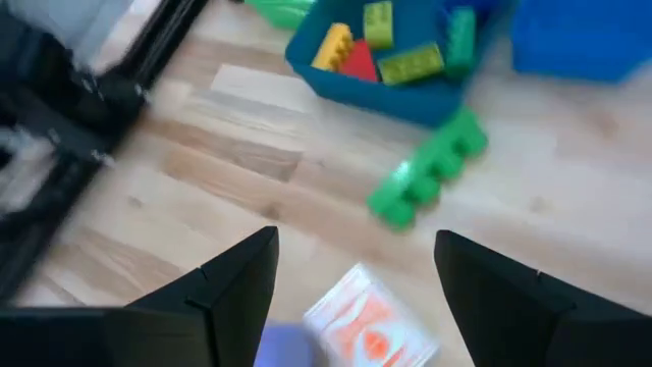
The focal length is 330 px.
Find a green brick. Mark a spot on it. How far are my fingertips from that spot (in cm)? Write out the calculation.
Where the fingertips would meet: pixel (358, 241), depth ≈ 10.9 cm
Green brick: pixel (429, 168), depth ≈ 29.6 cm
Ahead = object depth − fingertip depth = 29.6 − 10.9 = 18.7 cm
Right of the fingertips ≈ 8.1 cm
Down from the fingertips ≈ -3.3 cm
Total distance = √(ahead² + right² + down²) = √(18.7² + 8.1² + (-3.3)²) = 20.6 cm
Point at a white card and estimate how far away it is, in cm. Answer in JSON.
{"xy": [368, 321], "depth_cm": 27.0}
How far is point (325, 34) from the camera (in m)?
0.384
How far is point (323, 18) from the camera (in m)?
0.378
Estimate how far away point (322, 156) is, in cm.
36.2
